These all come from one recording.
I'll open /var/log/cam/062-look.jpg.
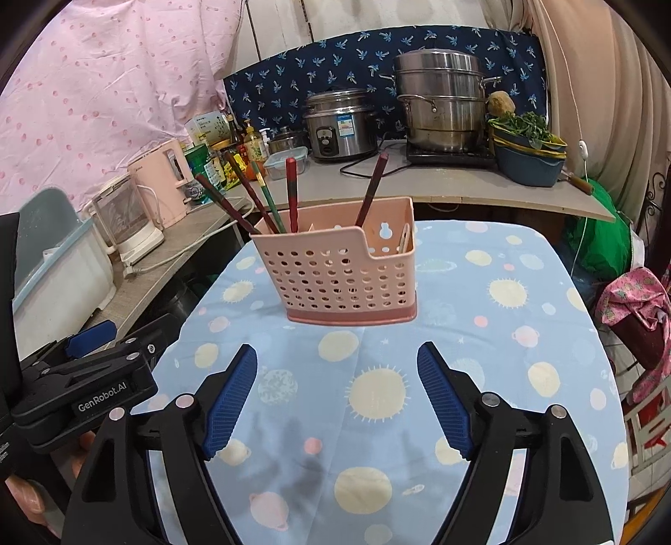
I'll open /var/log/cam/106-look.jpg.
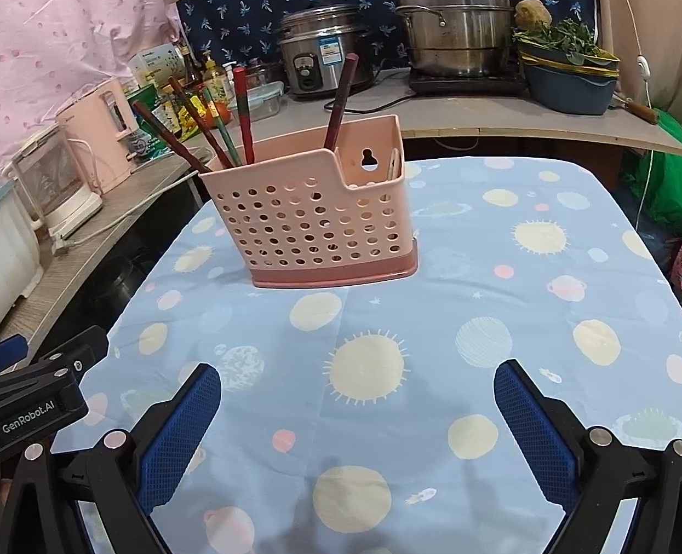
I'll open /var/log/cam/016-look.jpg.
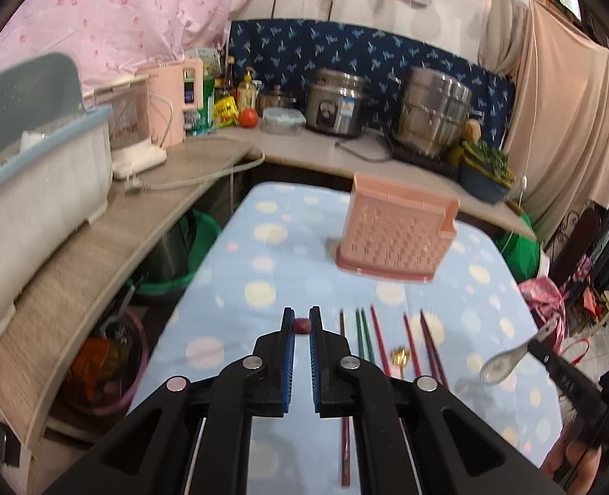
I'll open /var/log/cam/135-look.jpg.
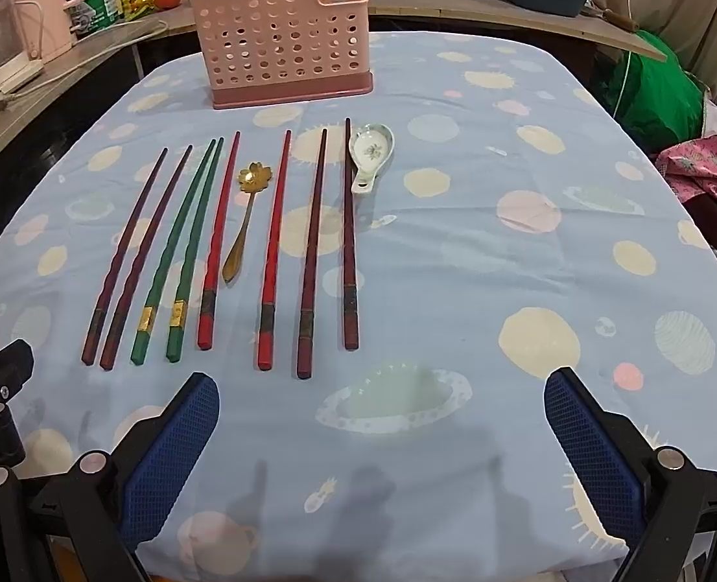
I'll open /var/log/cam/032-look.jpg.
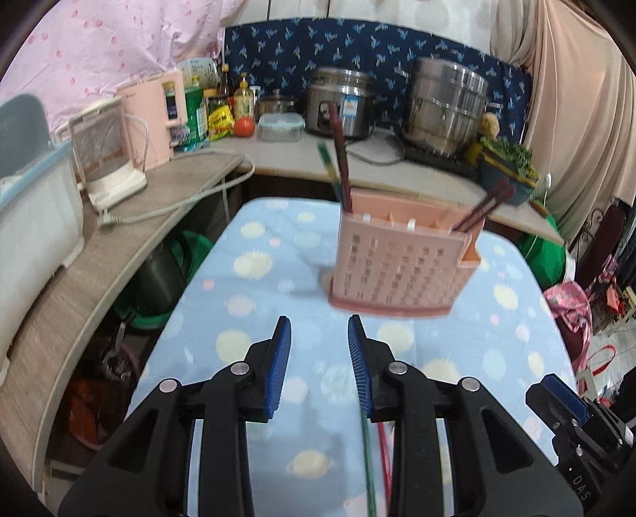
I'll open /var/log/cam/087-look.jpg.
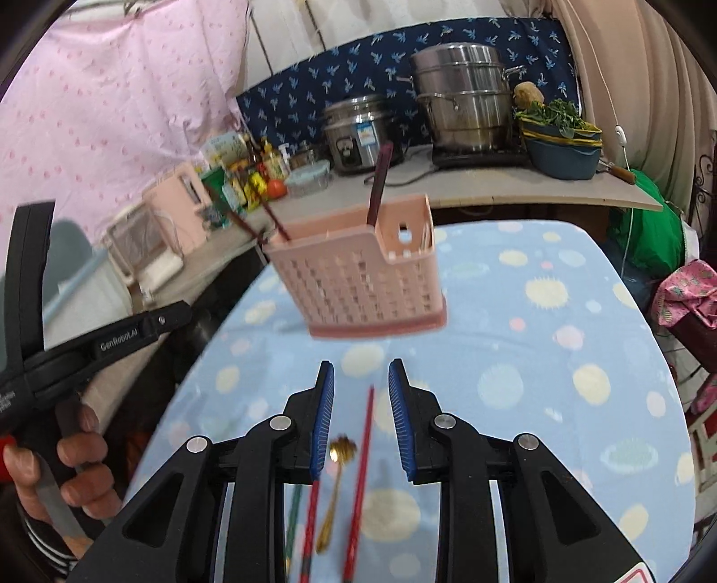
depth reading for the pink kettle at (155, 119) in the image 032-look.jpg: 429 mm
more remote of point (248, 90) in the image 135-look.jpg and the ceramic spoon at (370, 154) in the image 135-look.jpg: point (248, 90) in the image 135-look.jpg
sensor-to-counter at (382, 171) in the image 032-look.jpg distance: 608 mm
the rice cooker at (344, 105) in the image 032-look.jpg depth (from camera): 685 mm
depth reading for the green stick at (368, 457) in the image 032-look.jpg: 183 mm
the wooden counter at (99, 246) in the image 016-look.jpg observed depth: 273 mm
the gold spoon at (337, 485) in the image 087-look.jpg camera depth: 215 mm
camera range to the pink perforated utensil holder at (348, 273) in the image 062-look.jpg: 292 mm
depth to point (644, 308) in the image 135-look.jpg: 209 mm
